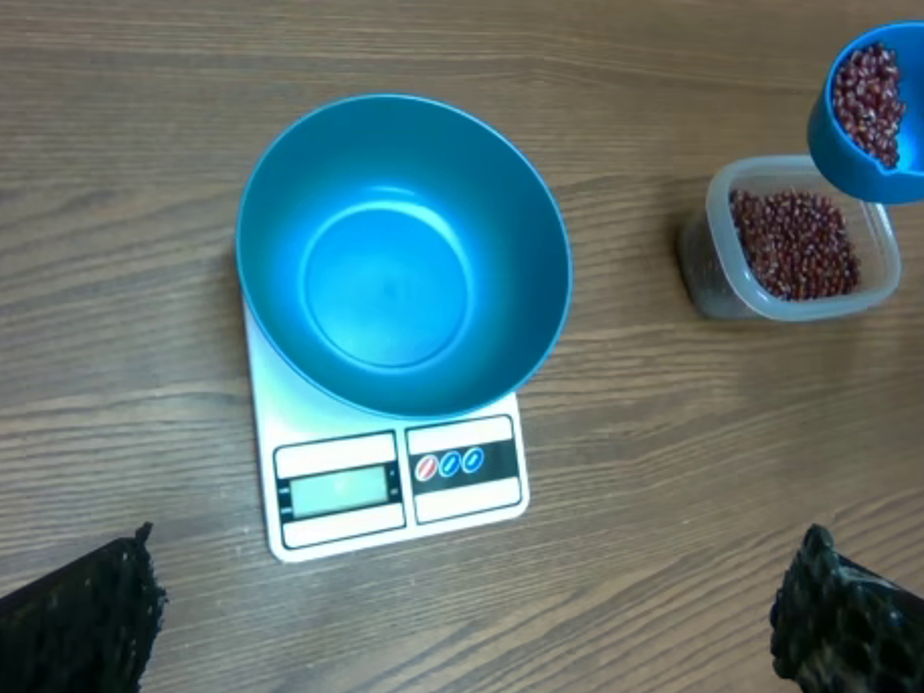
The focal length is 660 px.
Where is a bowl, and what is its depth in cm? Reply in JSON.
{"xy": [405, 265], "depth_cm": 38.2}
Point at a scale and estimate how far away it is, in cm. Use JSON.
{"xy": [379, 481], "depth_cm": 36.7}
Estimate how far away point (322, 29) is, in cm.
44.5
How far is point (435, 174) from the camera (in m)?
0.377
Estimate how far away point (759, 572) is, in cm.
46.2
